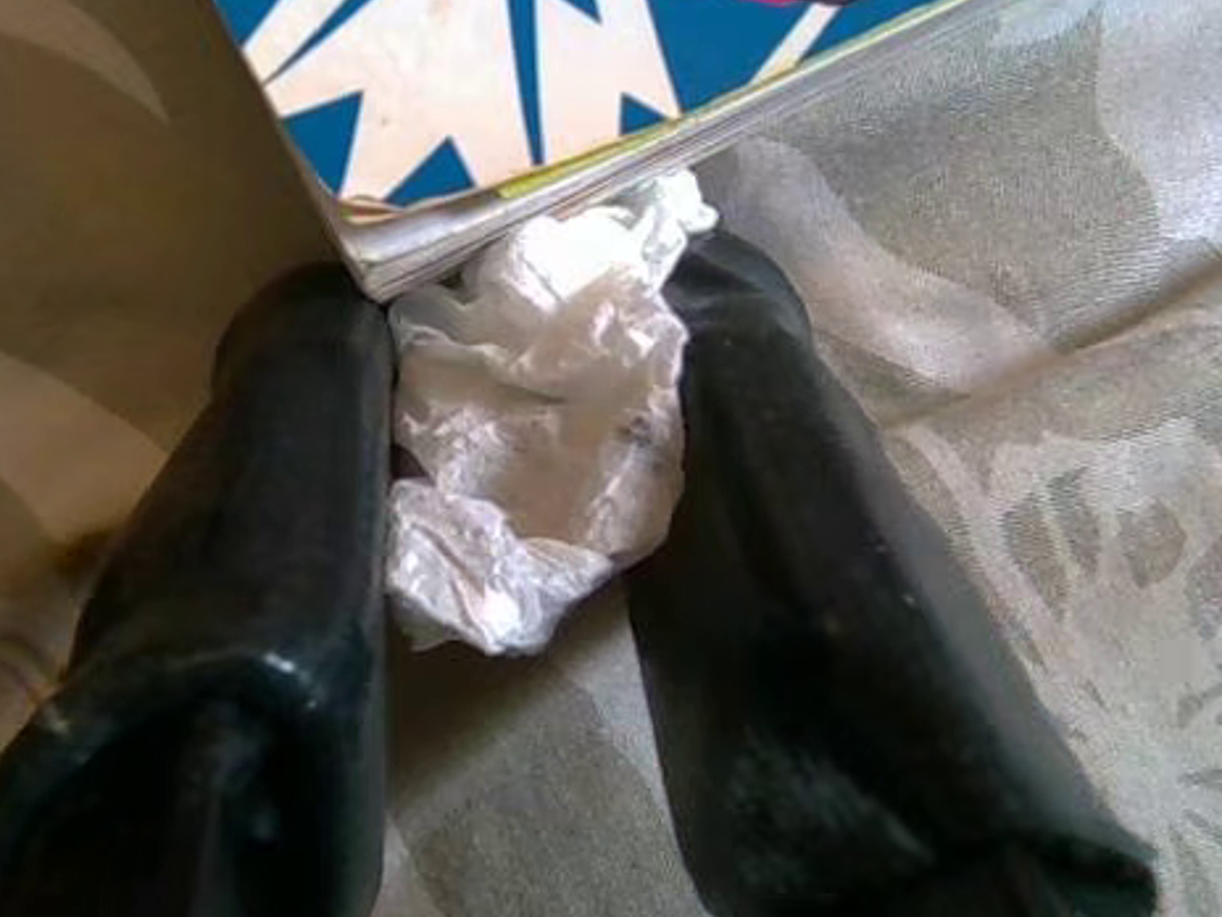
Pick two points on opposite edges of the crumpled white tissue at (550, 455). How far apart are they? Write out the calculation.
Real size: about 3.1 cm
Edge pixels: (546, 645), (555, 221)
Size in pixels = sqrt((555 - 546)^2 + (645 - 221)^2) = 424 px
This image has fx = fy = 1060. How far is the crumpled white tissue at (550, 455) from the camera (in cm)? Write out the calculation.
Distance = focal length * real size / size in pixels = 1060 * 3.1 / 424 = 7.8 cm
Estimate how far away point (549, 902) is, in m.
0.084
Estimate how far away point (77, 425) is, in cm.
9.4
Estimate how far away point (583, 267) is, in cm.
7.7
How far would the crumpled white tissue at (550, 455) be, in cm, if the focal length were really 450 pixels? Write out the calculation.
Distance = focal length * real size / size in pixels = 450 * 3.1 / 424 = 3.3 cm
